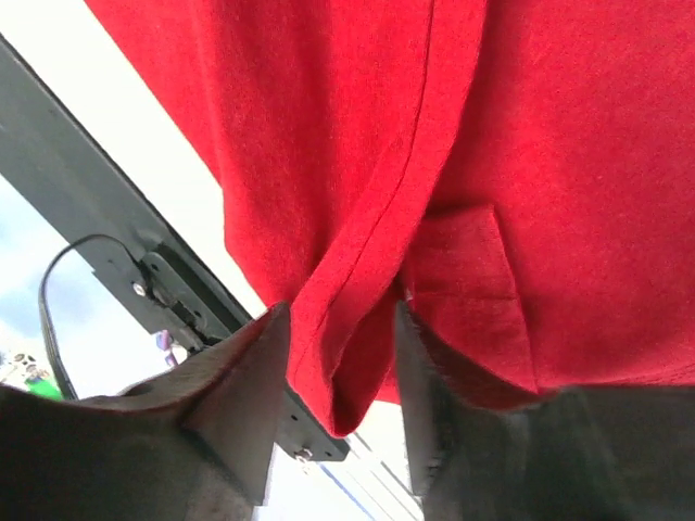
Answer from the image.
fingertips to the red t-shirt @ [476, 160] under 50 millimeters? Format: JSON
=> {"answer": false}
